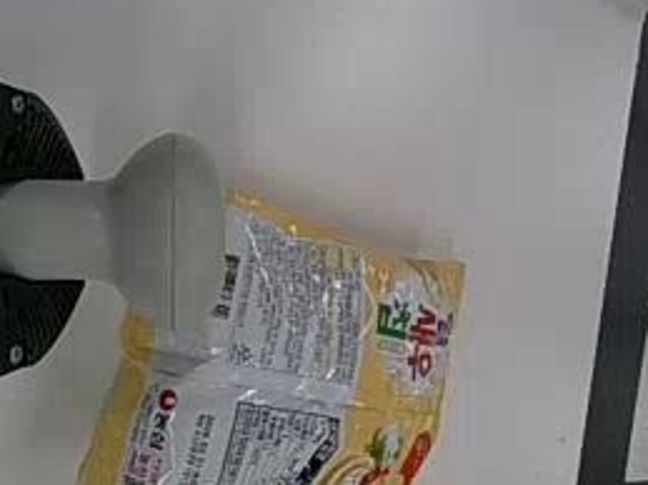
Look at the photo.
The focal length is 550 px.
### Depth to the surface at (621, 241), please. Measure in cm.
204.0

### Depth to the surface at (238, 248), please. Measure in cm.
27.0

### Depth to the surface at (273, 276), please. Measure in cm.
28.0

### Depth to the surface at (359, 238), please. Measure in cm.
38.6

